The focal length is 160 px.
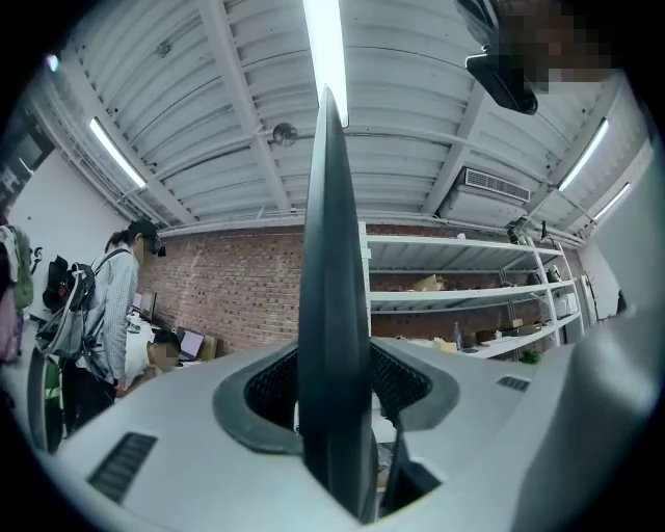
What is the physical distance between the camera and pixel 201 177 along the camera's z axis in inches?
63.58

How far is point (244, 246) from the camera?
1.95 m

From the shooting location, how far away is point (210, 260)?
190.3 centimetres

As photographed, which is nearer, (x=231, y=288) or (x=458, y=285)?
(x=458, y=285)

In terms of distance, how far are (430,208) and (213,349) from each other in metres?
3.00

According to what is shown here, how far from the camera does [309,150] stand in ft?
4.69

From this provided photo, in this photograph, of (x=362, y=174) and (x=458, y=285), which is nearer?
(x=458, y=285)

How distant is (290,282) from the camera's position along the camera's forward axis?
1.69m

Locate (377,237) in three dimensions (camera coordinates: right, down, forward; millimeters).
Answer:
(321, -196, 1093)

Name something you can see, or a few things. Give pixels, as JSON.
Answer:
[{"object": "person", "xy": [109, 311]}]

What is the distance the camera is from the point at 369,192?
191.5 cm

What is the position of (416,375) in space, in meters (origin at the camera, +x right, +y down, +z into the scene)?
(0.043, 0.057, 0.065)

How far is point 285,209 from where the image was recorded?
2.03 metres

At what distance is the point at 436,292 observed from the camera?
895 millimetres

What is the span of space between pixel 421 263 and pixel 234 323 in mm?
2083

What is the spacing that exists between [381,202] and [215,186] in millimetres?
2371

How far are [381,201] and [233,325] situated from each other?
7.943ft

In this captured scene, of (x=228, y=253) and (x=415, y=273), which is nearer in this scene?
(x=415, y=273)
